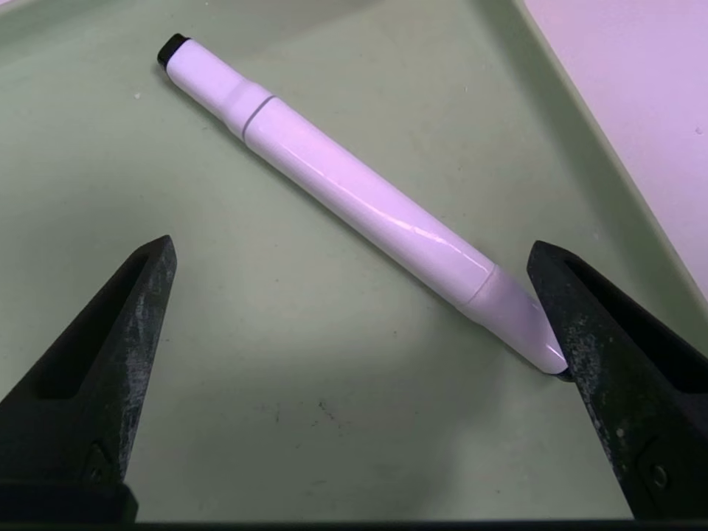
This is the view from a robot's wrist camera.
depth from camera for pixel <576, 242>
Tell me briefly.
Maybe 6.0 inches.
depth from camera for pixel <251, 429>
Tell me briefly.
Maybe 5.3 inches.
depth from camera for pixel <285, 411>
Tell me briefly.
Maybe 5.3 inches.
depth from camera for pixel <546, 187>
Tell me briefly.
Maybe 6.1 inches.
depth from camera for pixel <31, 391>
Tell me briefly.
Maybe 2.7 inches.
depth from camera for pixel <147, 311>
Tell me briefly.
Maybe 3.8 inches.
What's the depth to pixel <402, 289>? Tell me briefly.
Approximately 5.7 inches.
What is the Euclidean distance between pixel <31, 391> and pixel <251, 429>? Tell me briefly.
Approximately 2.9 inches.
